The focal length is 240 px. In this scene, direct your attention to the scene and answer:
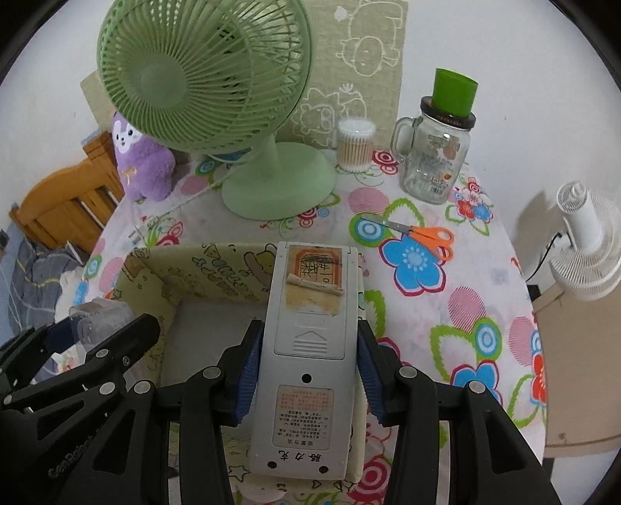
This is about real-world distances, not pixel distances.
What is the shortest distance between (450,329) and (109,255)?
1.689ft

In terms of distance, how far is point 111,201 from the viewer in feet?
1.600

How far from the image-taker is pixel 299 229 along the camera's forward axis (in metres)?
0.299

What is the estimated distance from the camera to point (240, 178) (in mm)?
333

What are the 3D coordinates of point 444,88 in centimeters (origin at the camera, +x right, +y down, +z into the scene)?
(15.1, -19.7, 17.8)

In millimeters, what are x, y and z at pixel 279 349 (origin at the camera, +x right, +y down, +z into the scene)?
(-13, 37, 103)

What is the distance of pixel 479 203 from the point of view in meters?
0.310

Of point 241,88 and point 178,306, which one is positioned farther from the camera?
point 178,306

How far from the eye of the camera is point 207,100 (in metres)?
0.137

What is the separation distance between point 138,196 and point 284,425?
462 mm

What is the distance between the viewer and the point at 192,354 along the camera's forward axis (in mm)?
211

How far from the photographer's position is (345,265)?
0.123 m

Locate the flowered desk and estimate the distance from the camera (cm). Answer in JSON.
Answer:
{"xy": [445, 295], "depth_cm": 23.8}

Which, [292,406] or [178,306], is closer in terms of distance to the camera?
[292,406]

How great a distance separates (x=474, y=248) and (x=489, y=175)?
297mm

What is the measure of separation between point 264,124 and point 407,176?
0.217 metres

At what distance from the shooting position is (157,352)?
19.6cm
